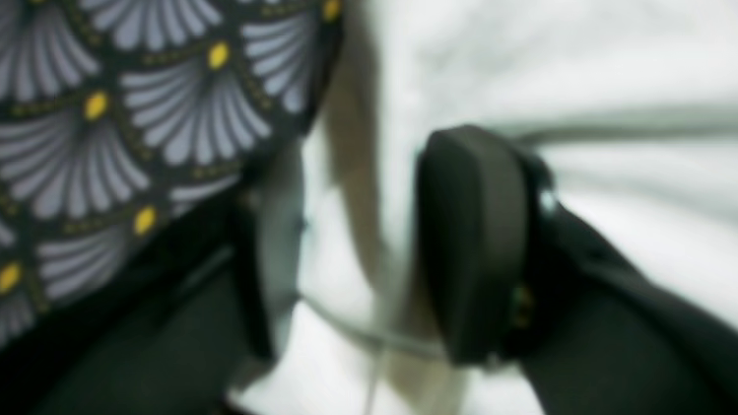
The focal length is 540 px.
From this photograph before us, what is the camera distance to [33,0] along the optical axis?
0.369ft

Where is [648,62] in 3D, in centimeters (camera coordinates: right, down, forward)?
(6.4, -3.3, 12.0)

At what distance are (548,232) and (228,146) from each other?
0.070 m

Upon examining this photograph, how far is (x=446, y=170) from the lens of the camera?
95 millimetres

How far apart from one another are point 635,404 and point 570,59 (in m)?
0.079

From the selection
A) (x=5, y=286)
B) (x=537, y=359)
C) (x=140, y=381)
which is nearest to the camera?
(x=140, y=381)

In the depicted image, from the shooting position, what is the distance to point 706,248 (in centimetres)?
12.5

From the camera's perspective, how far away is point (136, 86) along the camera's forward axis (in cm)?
11.5

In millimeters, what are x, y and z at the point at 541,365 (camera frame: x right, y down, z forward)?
(28, 26, 86)

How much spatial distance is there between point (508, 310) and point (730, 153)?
0.079m

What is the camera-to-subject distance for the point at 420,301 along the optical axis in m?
0.111

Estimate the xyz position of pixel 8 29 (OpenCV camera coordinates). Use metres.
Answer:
(-0.075, -0.037, 0.112)

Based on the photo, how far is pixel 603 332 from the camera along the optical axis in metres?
0.071

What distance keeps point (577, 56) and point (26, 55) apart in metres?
0.118

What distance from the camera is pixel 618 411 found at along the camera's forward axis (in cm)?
6.9

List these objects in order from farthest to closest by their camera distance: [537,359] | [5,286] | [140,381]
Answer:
[5,286] → [537,359] → [140,381]

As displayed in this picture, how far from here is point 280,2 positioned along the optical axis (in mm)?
120

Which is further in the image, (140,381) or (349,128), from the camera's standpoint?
(349,128)

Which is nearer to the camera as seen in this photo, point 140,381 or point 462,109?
point 140,381

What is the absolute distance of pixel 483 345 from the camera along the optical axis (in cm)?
9.3

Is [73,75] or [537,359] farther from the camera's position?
[73,75]

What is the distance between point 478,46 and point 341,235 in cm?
5.1

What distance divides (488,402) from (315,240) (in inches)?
1.97
